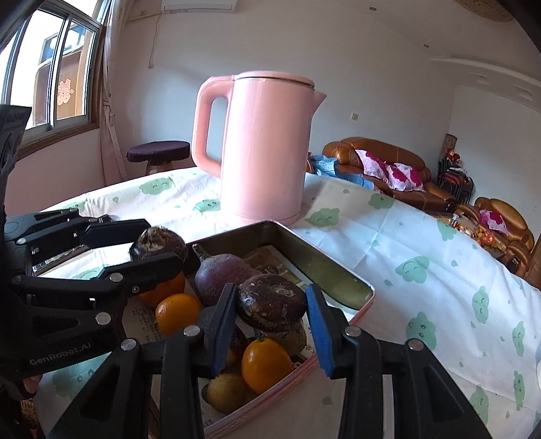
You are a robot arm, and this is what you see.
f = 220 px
the yellowish fruit located at 227,393 distance to camera (m): 0.099
